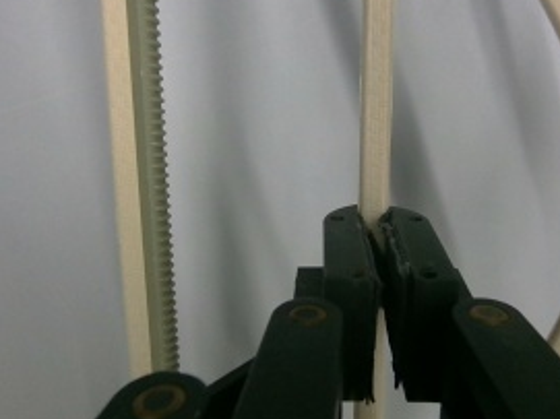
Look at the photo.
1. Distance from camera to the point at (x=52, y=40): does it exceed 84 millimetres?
yep
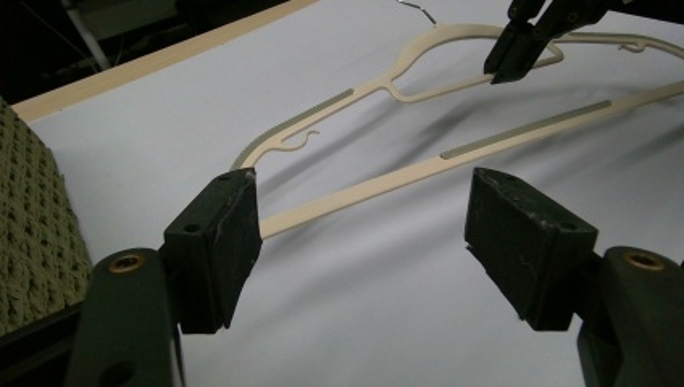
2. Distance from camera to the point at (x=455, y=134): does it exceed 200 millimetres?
yep
